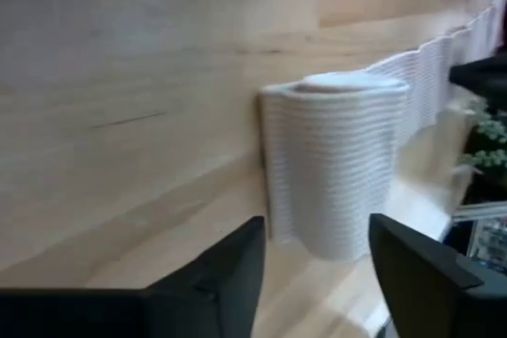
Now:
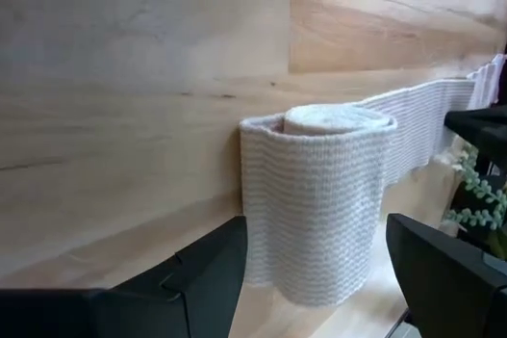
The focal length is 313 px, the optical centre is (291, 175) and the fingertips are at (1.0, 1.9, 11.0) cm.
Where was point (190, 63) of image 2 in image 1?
[239, 23]
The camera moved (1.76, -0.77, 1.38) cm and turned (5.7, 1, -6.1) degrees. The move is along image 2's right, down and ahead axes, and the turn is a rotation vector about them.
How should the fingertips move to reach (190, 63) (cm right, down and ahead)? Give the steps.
Match in image 1: (239, 23)
Lens distortion: small
With the camera's turn undone = (239, 23) rotated by (-5.7, -1, 6.1) degrees = (250, 55)
Parallax in x = 250 - 190 = 60 px
Pixels from centre = 250 - 291 = -41 px
Depth = (focal length × move right - pixels from centre × move ahead) / parallax = (313 × 1.76 - (-41) × 1.38) / 60 = (550.88 - (-56.58)) / 60 = 607.46 / 60 = 10.1 cm
Right of the camera = (x - centre x) × depth / focal length = (190 - 291) × 10.1 / 313 = -3.3 cm
Down from the camera = (y - centre y) × depth / focal length = (63 - 175) × 10.1 / 313 = -3.6 cm
Offset = (right, down, depth) - fingertips = (-3.3, -3.6, 10.1) - (1.0, 1.9, 11.0) = (-4.3, -5.5, -0.9) cm
Between the fingers? no
